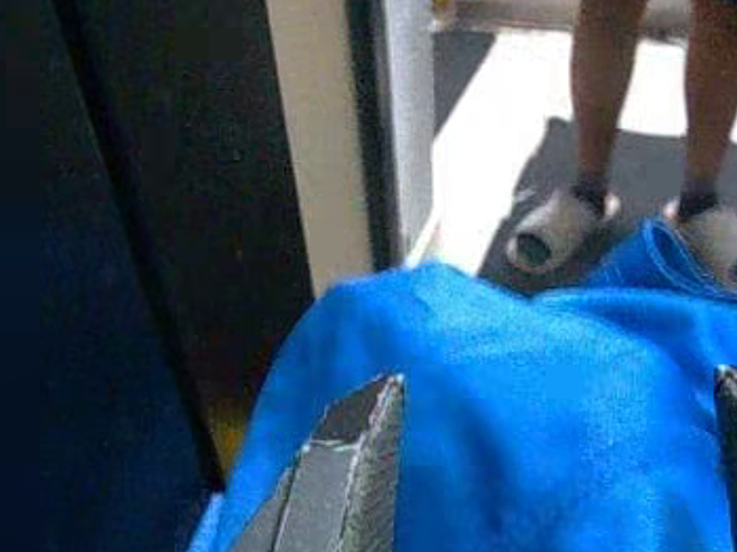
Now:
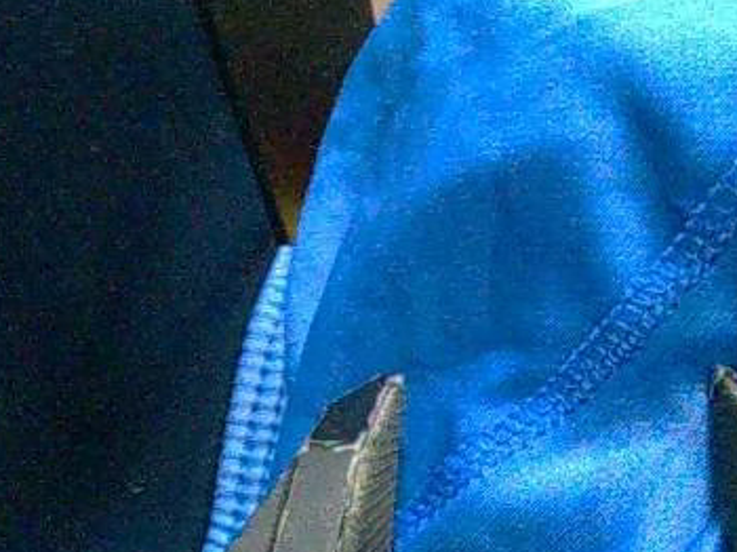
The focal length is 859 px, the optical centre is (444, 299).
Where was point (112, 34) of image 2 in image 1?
[96, 345]
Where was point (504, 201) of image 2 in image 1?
hidden
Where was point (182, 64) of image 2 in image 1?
[146, 354]
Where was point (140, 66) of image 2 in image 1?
[114, 363]
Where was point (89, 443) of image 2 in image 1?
out of view
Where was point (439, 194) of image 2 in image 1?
hidden
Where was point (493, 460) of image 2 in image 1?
out of view
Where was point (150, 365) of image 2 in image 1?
out of view
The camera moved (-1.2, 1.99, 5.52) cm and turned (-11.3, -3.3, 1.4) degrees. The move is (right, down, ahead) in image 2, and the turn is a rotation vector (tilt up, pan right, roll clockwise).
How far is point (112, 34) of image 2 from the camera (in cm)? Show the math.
Same point in image 1: (96, 345)
Lens distortion: small
Corrected for the turn = (96, 345) rotated by (11.3, 3.3, -1.4) degrees = (149, 183)
Disparity in y = 183 - 34 = 149 px
Pixels from centre = 183 - 299 = -116 px
Depth = (focal length × move down - pixels from centre × move ahead) / disparity = (859 × 1.99 - (-116) × 5.52) / 149 = (1709.41 - (-640.32)) / 149 = 2349.73 / 149 = 15.8 cm
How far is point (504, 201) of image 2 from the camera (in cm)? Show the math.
Same point in image 1: hidden, so can't triangulate
Depth ≈ 11.9 cm
